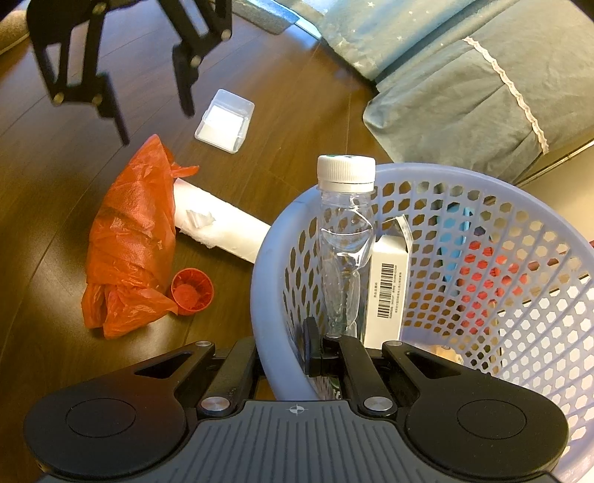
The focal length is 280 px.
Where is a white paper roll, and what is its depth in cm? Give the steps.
Pixel: (213, 222)
Endpoints: (203, 243), (225, 201)
Apparent size = √((225 − 203)² + (243 − 201)²) = 47 px
Physical size ≈ 4.4 cm
Distance from the camera = focal length × physical size ÷ apparent size = 280 × 4.4 ÷ 47 = 26.2 cm
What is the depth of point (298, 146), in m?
0.401
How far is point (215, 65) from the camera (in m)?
0.361
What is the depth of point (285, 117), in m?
0.415
